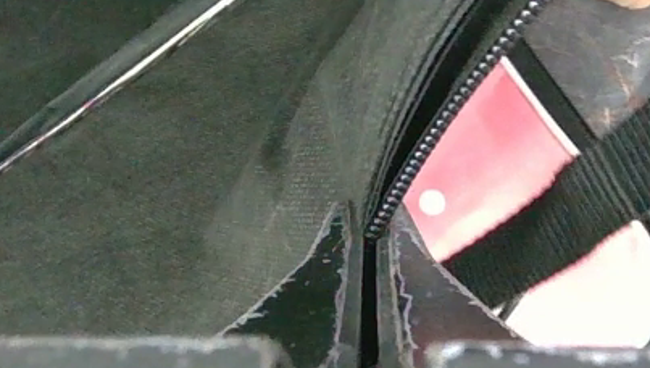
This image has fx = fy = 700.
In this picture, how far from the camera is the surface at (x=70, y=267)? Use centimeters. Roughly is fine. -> ~22cm
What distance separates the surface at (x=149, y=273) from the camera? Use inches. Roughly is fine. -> ~8in
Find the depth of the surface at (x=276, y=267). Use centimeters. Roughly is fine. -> ~18cm
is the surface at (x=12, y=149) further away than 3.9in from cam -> yes
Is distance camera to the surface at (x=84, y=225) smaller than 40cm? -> yes
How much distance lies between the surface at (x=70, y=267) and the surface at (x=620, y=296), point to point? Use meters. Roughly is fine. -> ~0.20m
